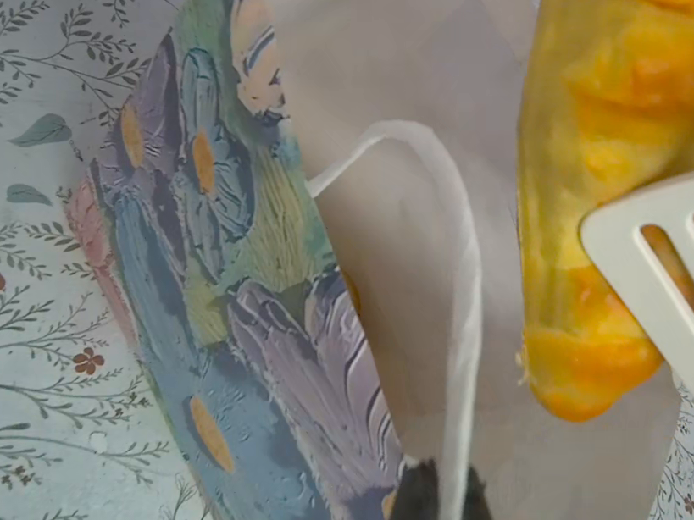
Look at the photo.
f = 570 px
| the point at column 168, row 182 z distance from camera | 0.238 metres |
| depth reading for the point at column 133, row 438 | 0.376 metres |
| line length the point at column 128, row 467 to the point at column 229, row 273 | 0.205 metres |
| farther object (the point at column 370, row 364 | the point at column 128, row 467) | the point at column 128, row 467 |
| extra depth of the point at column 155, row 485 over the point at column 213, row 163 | 0.179 metres |
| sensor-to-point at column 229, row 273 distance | 0.214 metres |
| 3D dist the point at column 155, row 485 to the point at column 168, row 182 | 0.208 metres |
